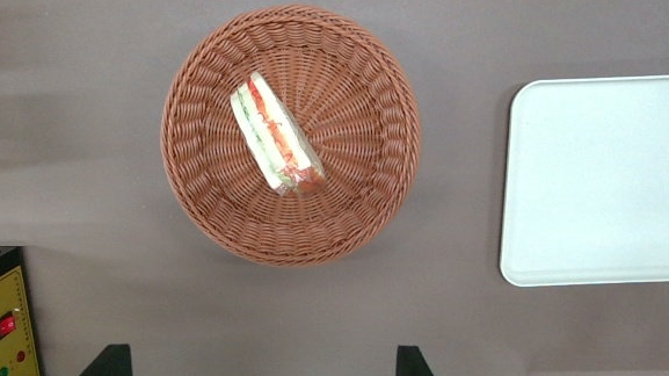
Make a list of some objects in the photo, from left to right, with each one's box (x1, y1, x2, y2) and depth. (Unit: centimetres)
1. round wicker basket: [161, 6, 421, 266]; 52.9 cm
2. wrapped sandwich: [231, 72, 326, 195]; 43.9 cm
3. white rectangular tray: [500, 75, 669, 287]; 56.9 cm

